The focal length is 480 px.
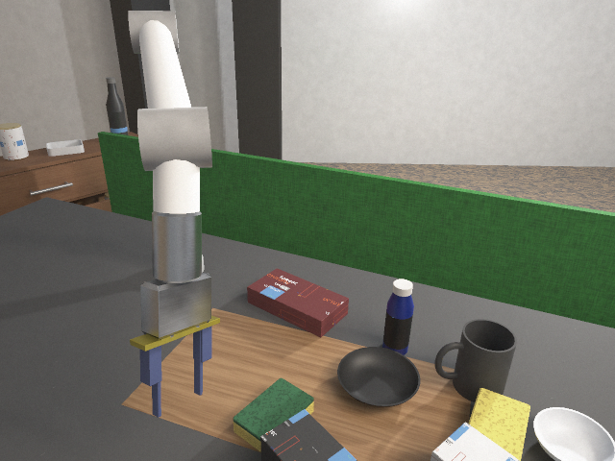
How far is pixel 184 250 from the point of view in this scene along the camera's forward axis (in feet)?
1.526

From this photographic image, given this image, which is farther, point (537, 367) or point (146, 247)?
point (146, 247)

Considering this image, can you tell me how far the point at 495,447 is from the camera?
1.796 feet

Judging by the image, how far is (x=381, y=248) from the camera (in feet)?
4.079

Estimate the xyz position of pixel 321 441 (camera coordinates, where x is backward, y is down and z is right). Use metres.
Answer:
(-0.543, 0.239, 0.016)

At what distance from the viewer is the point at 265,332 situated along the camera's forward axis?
82.9cm

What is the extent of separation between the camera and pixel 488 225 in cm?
110.4

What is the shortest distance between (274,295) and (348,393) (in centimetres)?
25.2

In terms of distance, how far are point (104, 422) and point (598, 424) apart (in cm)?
66.1

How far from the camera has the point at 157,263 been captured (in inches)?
18.47

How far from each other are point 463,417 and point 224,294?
48.2 centimetres

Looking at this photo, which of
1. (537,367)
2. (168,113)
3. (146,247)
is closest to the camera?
(168,113)

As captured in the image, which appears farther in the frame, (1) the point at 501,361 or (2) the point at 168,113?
(1) the point at 501,361

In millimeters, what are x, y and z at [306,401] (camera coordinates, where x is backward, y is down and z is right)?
(-656, 235, -2)

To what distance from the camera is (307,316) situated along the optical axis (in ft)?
2.688

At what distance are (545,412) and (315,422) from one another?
32.5 cm

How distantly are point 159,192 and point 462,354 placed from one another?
48.2cm

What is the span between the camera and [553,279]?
109.4cm

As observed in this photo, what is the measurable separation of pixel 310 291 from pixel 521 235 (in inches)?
20.89

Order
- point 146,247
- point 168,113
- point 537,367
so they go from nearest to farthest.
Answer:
point 168,113, point 537,367, point 146,247

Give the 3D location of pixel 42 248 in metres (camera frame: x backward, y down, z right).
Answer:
(-1.083, 0.040, -0.595)

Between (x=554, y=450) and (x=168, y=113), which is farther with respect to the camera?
(x=554, y=450)

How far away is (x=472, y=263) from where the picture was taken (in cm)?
115.9
